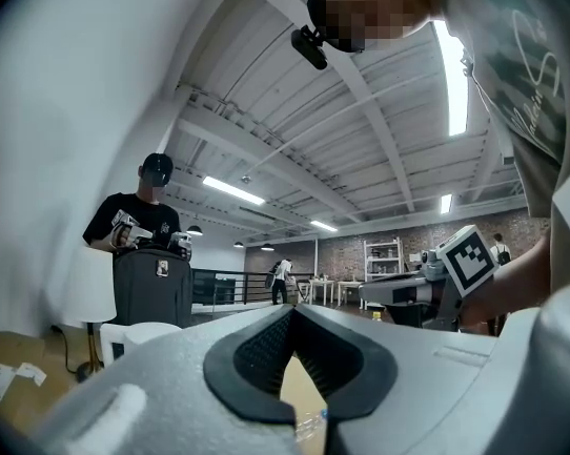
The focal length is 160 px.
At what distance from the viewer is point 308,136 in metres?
2.177

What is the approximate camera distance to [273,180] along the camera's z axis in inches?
135.95

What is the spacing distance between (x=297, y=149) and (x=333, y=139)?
62.5 centimetres

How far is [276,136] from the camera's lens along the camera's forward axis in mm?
2192

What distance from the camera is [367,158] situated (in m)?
2.480

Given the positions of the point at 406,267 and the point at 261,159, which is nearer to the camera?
the point at 261,159

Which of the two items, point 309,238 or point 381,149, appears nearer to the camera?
point 381,149

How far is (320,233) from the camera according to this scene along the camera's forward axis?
5491 mm

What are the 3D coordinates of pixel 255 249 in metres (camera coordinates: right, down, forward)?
(-1.162, 0.855, 6.040)

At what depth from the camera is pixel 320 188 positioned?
10.737ft

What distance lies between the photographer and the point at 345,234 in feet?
17.098

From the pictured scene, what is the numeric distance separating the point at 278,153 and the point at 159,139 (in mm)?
1774

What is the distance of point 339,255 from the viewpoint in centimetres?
524.9

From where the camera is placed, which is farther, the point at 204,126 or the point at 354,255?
the point at 354,255

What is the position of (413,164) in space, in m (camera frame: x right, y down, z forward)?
(2.403, -1.190, 2.344)

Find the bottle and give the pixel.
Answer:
(311,426)

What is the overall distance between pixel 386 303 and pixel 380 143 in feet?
8.994

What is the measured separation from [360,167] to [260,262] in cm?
458.8
